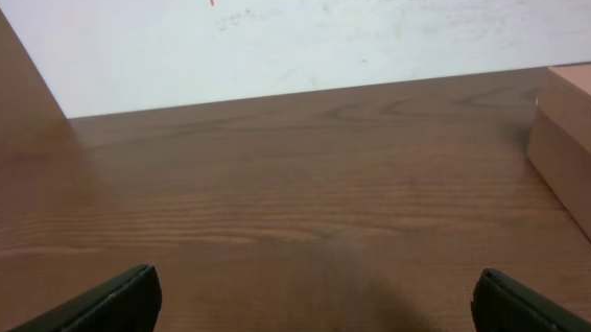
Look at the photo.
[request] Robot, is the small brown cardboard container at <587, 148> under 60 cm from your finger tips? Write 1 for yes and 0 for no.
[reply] 1
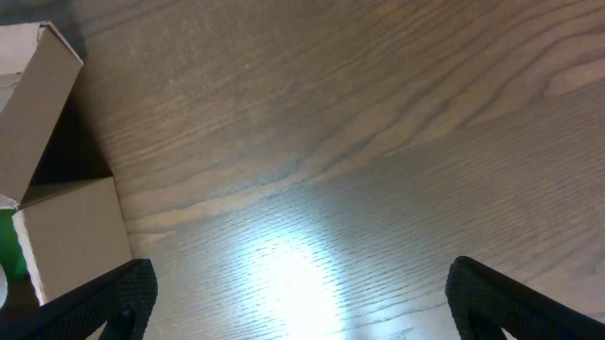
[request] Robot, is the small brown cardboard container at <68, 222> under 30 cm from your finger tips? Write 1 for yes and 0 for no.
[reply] 1
